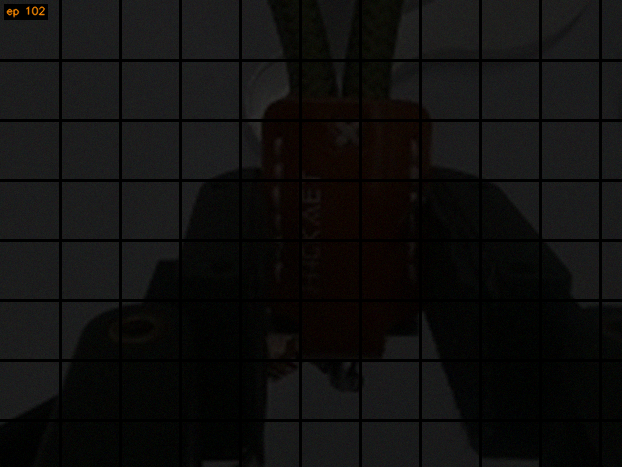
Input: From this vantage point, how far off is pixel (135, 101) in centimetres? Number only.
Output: 31.5
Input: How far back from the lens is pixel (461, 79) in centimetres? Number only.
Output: 34.4
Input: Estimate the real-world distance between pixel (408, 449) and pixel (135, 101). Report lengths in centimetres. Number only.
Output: 20.2
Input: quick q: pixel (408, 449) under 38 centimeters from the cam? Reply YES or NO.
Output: YES.
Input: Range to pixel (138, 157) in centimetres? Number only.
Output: 30.9
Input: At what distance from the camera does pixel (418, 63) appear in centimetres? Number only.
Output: 33.6
